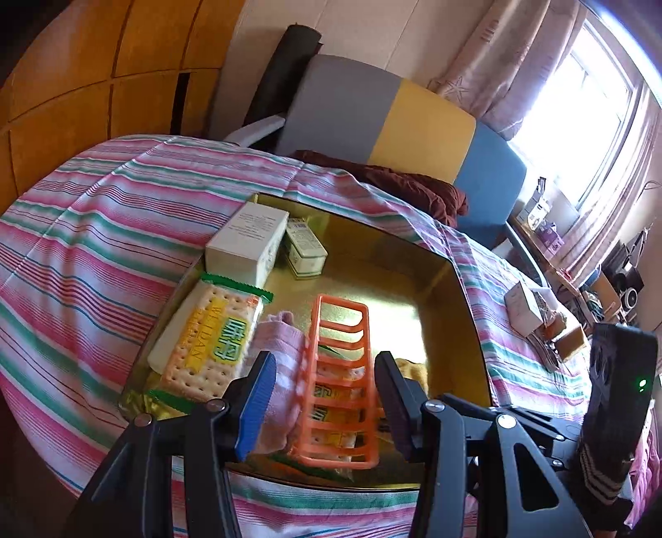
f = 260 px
Query: What's the distance from my viewpoint to point x=431, y=226? Report lengths in cm.
Result: 48.9 centimetres.
Query: Is point x=269, y=151 further away from the camera than point x=201, y=140? Write 1 for yes and 0 for no.
Result: 1
Query: What is the direct line distance between point x=431, y=226 and point x=269, y=151? Report lengths in cm.
Result: 79.1 centimetres.
Query: What is the depth value of point x=293, y=123? Report lengths in cm.
Result: 87.4 centimetres.
Query: How much distance lies between point x=469, y=403 and point x=283, y=145, point to point? Report lengths in cm.
Result: 107.0 centimetres.
Query: How far is point x=201, y=140 away from point x=293, y=123? Report lengths in cm.
Result: 54.4 centimetres.
Query: Estimate how far from the lens point x=283, y=145 is. Report lengths in cm.
Result: 92.9 centimetres.
